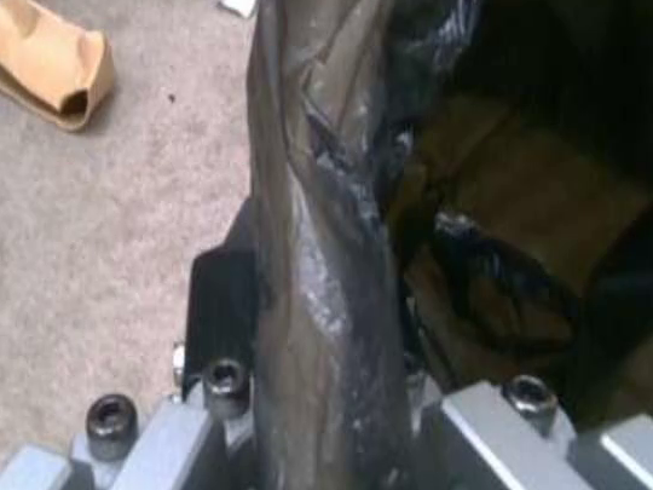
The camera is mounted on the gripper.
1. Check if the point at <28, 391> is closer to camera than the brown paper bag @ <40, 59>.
yep
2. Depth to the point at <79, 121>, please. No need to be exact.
63 centimetres
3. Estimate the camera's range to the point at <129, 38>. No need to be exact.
75 centimetres
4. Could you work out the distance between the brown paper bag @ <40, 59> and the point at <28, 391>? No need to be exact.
33 centimetres
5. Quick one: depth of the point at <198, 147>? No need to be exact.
64 centimetres
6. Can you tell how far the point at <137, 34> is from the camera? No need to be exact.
76 centimetres
